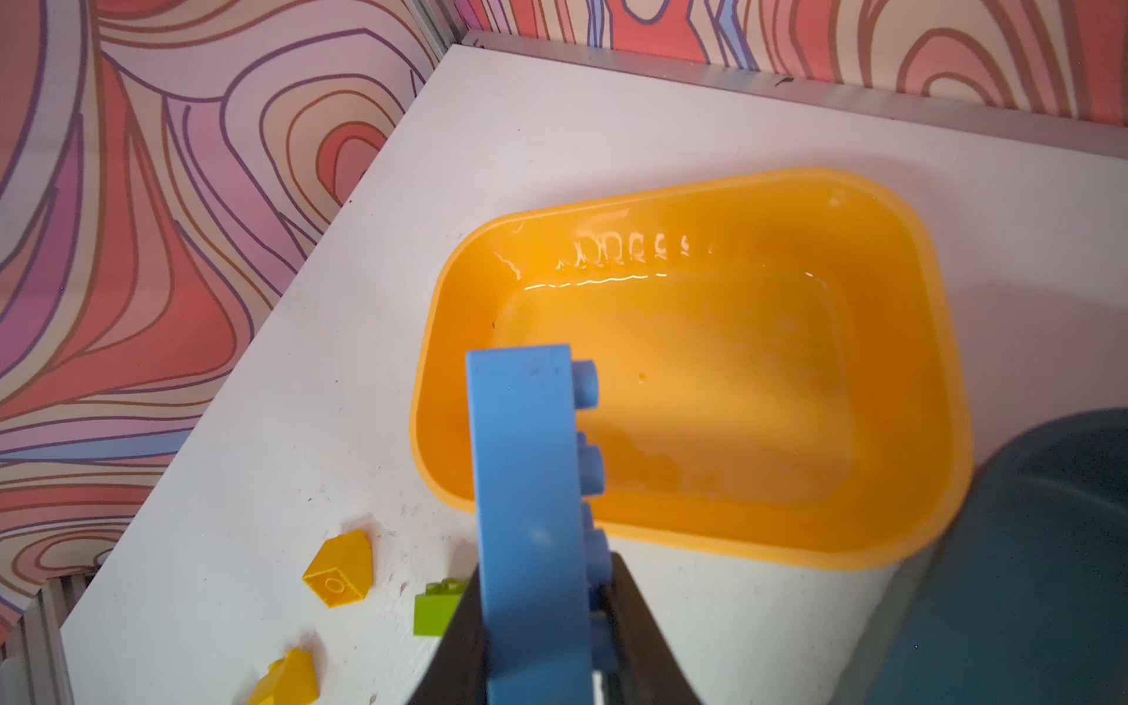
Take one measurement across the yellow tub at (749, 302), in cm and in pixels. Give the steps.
Real size ≈ 16.4 cm
Edges: (677, 546), (727, 179)
Size in pixels = √((727 - 677)² + (546 - 179)²) = 370 px
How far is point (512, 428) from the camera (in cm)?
7.1
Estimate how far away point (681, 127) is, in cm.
30.0
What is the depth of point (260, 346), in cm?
41.1
